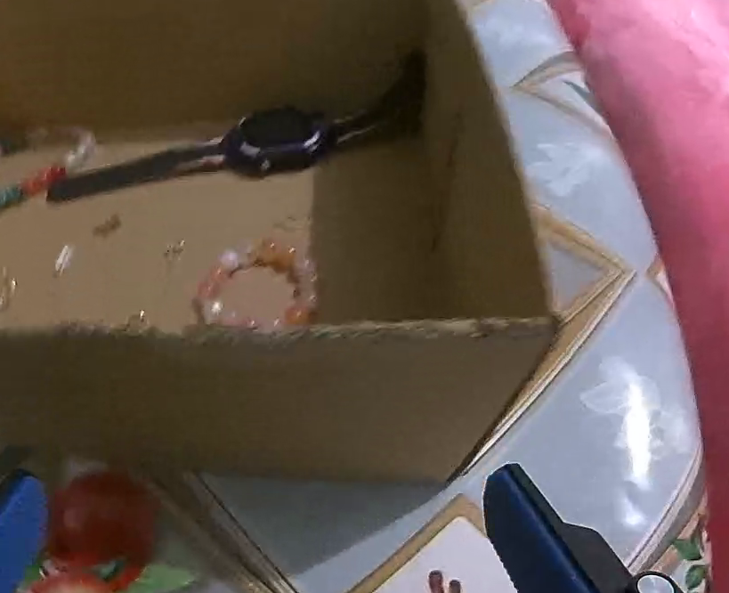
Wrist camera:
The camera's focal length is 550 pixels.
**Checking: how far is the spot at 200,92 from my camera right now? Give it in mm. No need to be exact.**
289 millimeters.

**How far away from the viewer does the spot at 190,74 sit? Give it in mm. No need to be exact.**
280 millimeters.

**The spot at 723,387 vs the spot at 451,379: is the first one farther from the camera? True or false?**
True.

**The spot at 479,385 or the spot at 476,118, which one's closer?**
The spot at 479,385.

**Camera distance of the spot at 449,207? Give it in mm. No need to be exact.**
222 millimeters.

